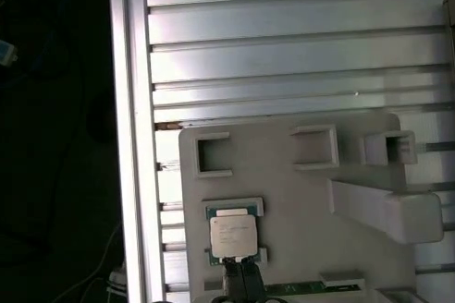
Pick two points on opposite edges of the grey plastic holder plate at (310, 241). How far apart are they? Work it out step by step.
True size ≈ 15.8 cm
Edges: (292, 117), (301, 280)
Apparent size = √((301 - 292)² + (280 - 117)²) = 163 px
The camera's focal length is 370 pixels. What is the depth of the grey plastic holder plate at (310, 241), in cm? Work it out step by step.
Distance = focal length · true size / apparent size = 370 · 15.8 / 163 = 35.9 cm
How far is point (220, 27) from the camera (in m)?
0.371
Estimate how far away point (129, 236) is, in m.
0.361
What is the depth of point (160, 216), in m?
0.364
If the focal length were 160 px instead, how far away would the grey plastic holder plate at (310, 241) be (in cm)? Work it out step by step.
Distance = focal length · true size / apparent size = 160 · 15.8 / 163 = 15.5 cm
